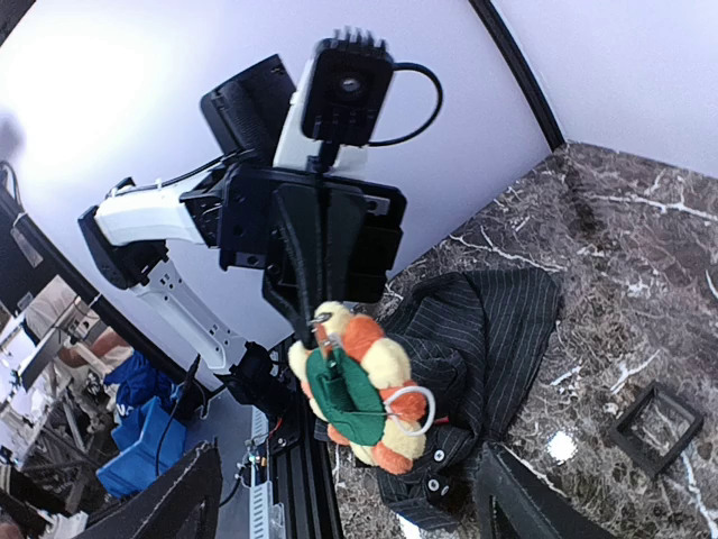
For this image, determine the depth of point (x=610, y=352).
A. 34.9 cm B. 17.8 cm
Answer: A
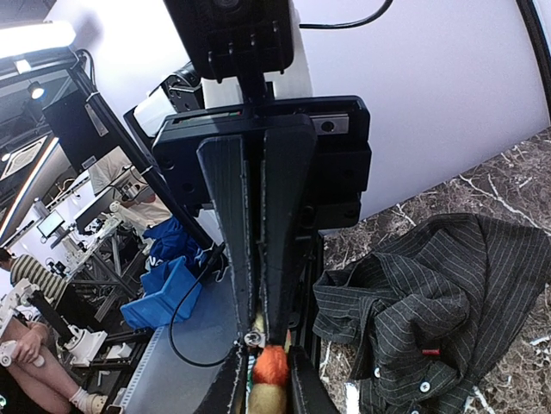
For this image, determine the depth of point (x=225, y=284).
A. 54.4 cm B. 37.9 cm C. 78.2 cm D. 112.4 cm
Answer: C
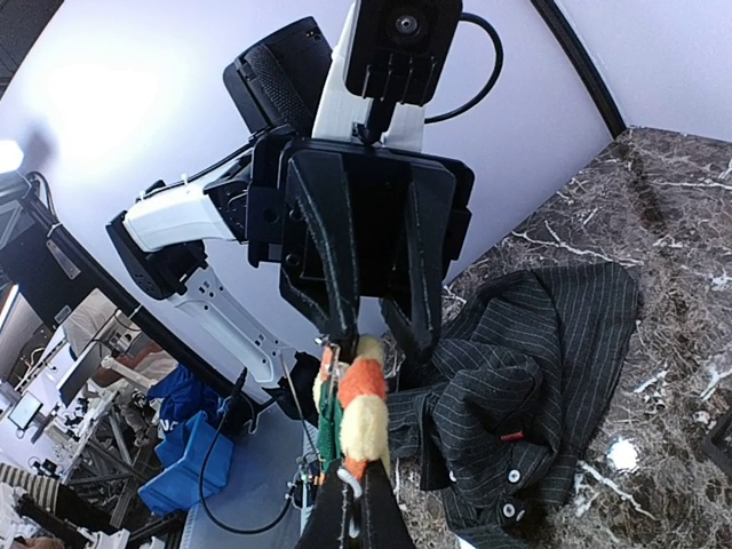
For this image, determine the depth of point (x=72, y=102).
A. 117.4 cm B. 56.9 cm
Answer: B
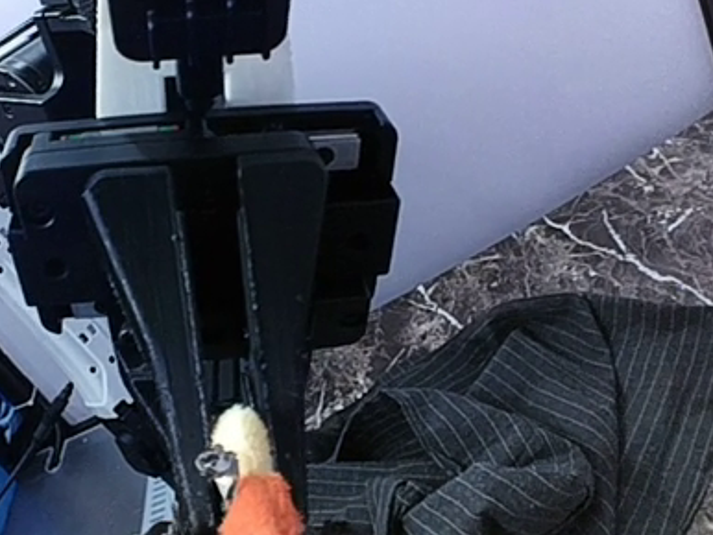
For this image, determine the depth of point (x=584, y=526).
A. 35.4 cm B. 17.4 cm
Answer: A
